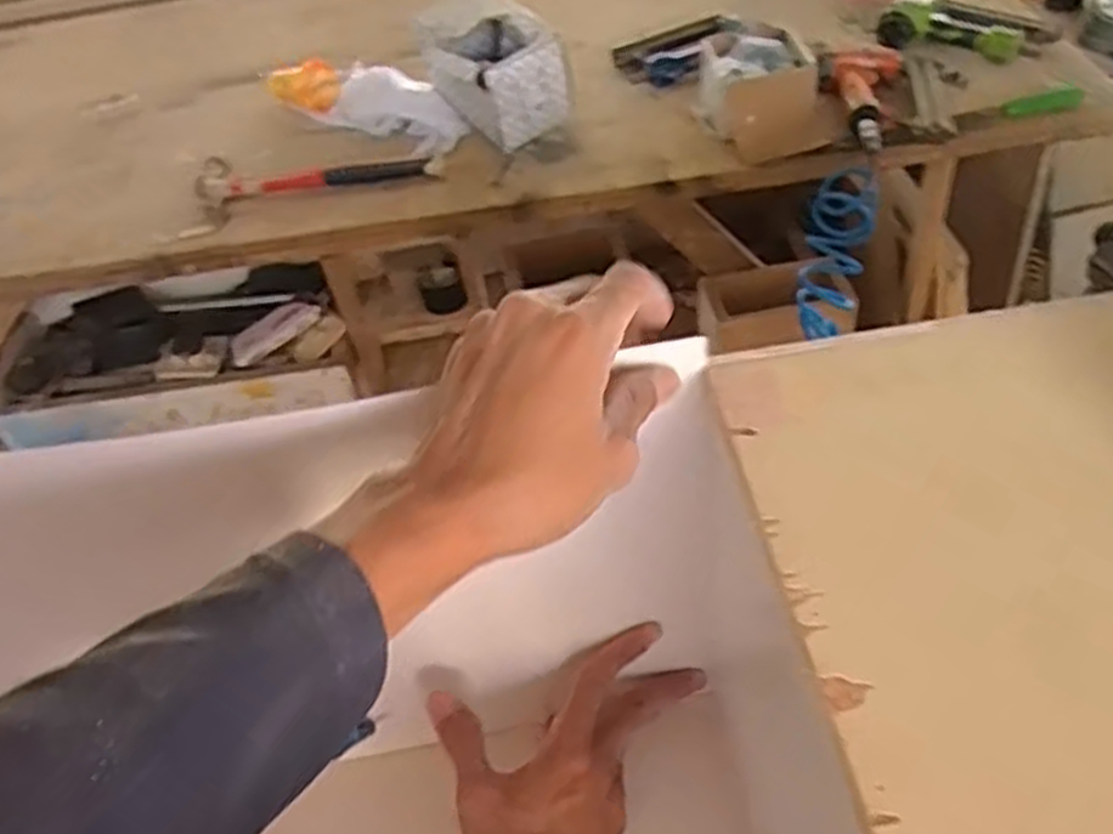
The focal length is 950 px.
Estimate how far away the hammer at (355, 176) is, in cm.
125.4
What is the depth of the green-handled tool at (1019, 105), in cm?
123.9
